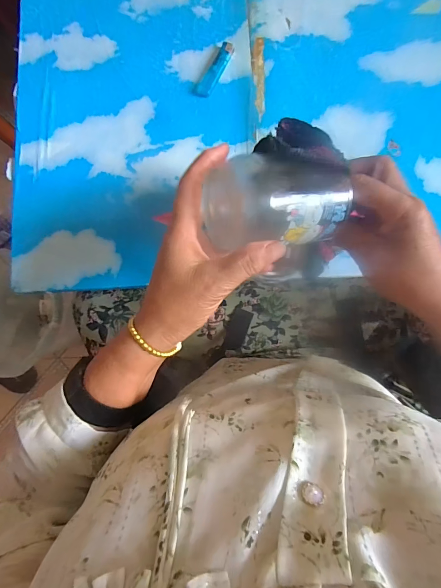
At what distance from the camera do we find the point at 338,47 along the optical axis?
1.431 ft

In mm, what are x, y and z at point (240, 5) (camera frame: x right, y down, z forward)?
(29, -409, 456)

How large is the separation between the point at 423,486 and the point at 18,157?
590mm

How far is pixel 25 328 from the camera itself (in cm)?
88.1

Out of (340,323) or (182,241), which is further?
(340,323)

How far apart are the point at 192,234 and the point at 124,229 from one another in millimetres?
229

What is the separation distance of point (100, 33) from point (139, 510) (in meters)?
0.61

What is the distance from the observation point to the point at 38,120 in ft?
1.55

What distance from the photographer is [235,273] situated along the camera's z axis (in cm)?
22.9

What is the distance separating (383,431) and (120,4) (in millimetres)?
642

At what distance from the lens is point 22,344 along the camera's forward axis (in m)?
0.86

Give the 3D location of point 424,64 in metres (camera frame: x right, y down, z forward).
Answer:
(0.266, -0.300, 0.419)

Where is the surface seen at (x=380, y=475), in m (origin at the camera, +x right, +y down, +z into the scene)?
(0.092, 0.104, 0.184)

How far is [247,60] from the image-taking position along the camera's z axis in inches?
17.41

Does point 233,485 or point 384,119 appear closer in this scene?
point 233,485

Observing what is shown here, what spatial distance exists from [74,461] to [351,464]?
0.671ft

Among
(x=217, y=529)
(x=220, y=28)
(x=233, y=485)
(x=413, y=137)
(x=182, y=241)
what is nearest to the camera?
(x=217, y=529)

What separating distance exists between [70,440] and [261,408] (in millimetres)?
150

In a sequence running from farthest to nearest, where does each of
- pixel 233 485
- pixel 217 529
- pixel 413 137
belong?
1. pixel 413 137
2. pixel 233 485
3. pixel 217 529

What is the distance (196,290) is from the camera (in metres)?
0.23

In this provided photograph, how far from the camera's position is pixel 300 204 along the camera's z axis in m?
0.23

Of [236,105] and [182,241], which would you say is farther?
[236,105]

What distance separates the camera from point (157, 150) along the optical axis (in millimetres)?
446
